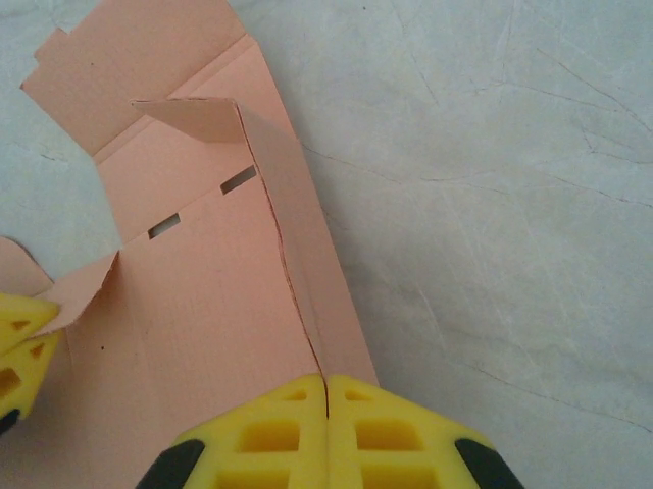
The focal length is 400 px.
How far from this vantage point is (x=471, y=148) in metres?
0.152

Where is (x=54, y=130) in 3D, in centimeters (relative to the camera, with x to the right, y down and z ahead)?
(-13.2, -5.7, 19.6)

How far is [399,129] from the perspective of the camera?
0.518 feet

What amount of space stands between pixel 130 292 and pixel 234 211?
6.3 cm

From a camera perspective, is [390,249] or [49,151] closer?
[390,249]

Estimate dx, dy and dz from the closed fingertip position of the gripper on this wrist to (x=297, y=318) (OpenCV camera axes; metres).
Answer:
(-0.010, -0.008, 0.055)

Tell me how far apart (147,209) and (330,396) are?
0.436ft

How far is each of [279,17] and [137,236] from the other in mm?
114

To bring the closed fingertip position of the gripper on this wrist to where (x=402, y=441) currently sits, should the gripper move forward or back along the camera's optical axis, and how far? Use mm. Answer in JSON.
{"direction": "back", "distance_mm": 21}

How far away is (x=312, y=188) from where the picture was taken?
0.152 meters

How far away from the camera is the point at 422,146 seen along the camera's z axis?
156 millimetres

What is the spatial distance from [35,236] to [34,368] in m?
0.071

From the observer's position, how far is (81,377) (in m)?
0.186

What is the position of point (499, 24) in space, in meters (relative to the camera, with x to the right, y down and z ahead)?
(0.068, -0.084, 0.151)

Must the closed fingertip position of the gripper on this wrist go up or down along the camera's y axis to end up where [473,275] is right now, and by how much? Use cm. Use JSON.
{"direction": "up", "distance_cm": 2.4}

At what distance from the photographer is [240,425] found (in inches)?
2.73

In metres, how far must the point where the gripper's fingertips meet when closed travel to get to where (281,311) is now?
0.061

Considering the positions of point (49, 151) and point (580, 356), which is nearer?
point (580, 356)

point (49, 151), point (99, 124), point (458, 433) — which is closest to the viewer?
point (458, 433)

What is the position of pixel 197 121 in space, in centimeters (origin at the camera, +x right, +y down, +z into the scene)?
(-4.6, -4.6, 14.7)

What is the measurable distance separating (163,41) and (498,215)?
0.481 feet

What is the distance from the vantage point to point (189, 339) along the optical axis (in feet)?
0.545

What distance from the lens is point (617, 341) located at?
13.8 centimetres

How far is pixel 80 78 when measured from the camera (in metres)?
0.164

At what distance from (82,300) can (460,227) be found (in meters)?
0.157

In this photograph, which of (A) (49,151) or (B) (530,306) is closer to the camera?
(B) (530,306)

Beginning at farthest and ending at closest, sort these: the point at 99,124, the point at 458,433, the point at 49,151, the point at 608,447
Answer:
1. the point at 49,151
2. the point at 99,124
3. the point at 608,447
4. the point at 458,433
